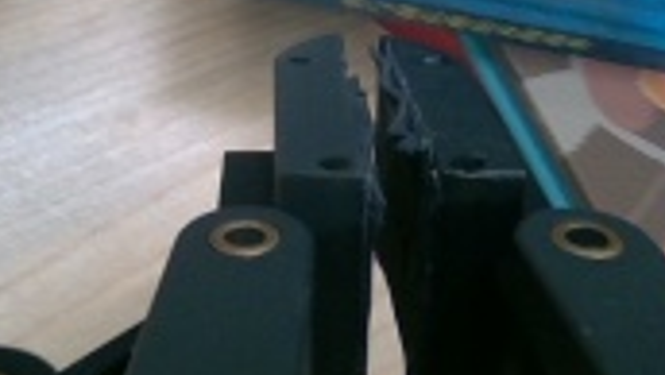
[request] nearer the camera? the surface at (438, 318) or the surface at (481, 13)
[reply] The surface at (438, 318).
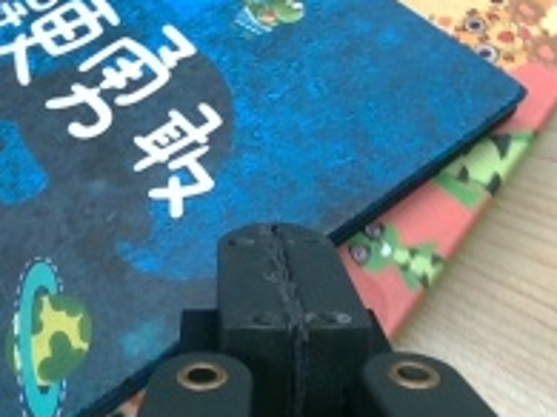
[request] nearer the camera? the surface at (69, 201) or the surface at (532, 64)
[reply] The surface at (69, 201).
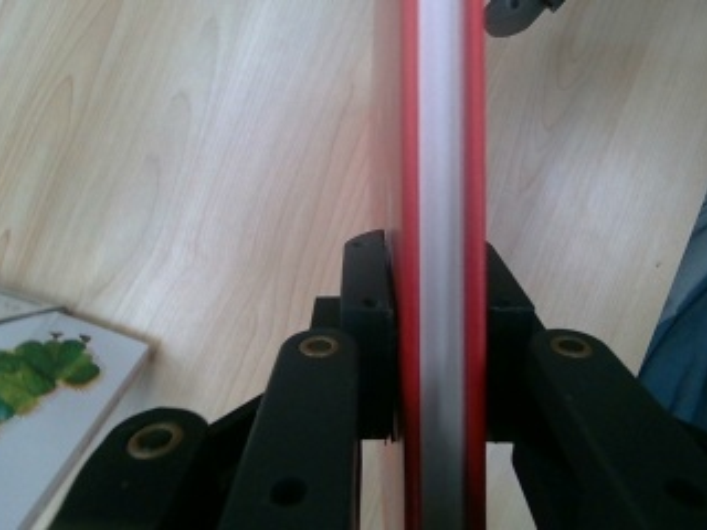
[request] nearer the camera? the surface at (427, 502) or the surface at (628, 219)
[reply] The surface at (427, 502).
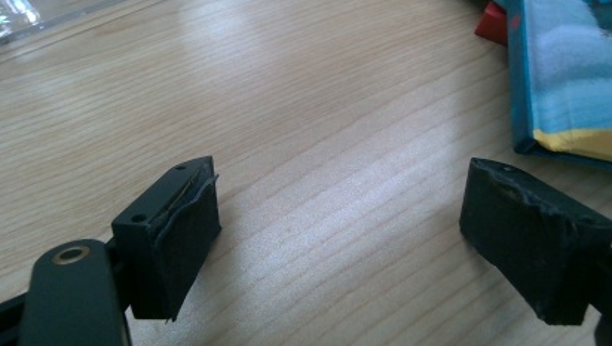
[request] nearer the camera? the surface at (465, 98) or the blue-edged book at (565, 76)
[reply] The blue-edged book at (565, 76).
